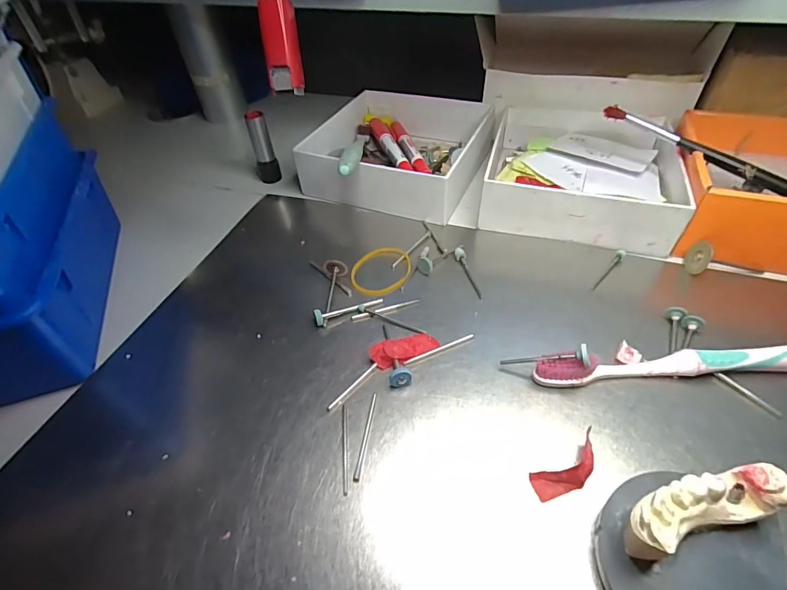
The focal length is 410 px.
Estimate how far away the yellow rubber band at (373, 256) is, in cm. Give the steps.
Edges: (350, 271), (412, 271)
Real size ≈ 4.2 cm
Apparent size = 412 - 350 = 62 px
Distance = focal length × real size / apparent size = 410 × 4.2 / 62 = 27.8 cm
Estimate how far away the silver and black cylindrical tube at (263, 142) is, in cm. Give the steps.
Edges: (253, 110), (271, 183)
Real size ≈ 6.6 cm
Apparent size = √((271 - 253)² + (183 - 110)²) = 75 px
Distance = focal length × real size / apparent size = 410 × 6.6 / 75 = 36.1 cm
